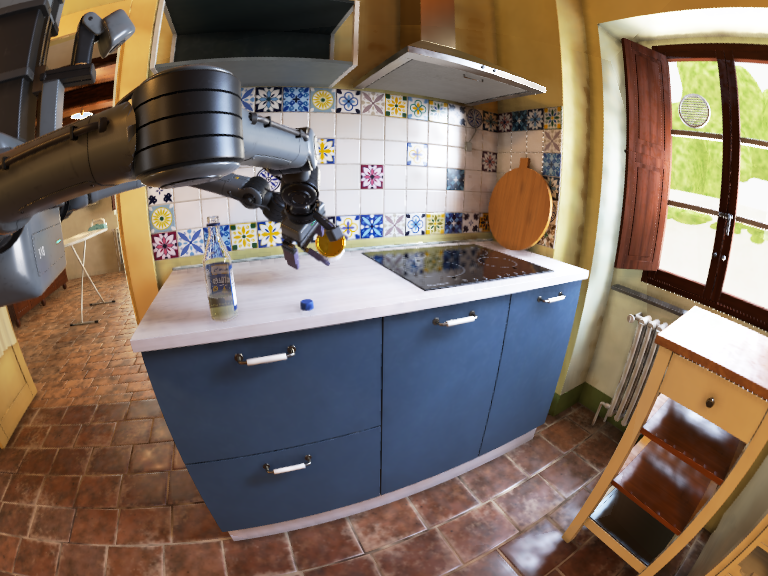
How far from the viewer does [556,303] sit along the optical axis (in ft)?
3.772

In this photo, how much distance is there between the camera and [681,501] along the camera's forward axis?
1.934 feet

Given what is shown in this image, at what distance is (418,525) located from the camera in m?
1.067

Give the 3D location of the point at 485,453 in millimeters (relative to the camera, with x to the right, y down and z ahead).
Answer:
(435, 709, 1273)

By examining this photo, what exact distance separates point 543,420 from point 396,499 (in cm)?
78.7

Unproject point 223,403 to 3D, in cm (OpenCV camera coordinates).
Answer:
(-39.6, 28.5, 73.0)

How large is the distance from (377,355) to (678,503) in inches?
42.52

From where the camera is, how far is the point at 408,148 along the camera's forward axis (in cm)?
133.9

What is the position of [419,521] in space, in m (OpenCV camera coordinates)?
(0.139, 0.911, 1.085)

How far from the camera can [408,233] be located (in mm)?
1463

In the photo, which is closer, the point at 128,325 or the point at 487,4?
the point at 487,4

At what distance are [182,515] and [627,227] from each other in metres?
2.219

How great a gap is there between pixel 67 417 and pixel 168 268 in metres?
1.467

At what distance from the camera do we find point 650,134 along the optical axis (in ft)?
3.318

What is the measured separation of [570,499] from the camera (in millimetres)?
1095

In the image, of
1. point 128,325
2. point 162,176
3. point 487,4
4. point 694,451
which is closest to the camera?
point 162,176

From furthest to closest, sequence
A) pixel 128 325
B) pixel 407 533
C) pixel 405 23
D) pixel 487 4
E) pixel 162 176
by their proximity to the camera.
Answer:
pixel 128 325
pixel 487 4
pixel 405 23
pixel 407 533
pixel 162 176

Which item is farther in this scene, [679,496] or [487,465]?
[487,465]

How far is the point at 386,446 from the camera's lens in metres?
1.001

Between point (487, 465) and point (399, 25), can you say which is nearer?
point (399, 25)

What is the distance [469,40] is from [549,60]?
1.363ft

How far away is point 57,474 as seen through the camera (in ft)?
3.015

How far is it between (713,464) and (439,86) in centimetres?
152.4
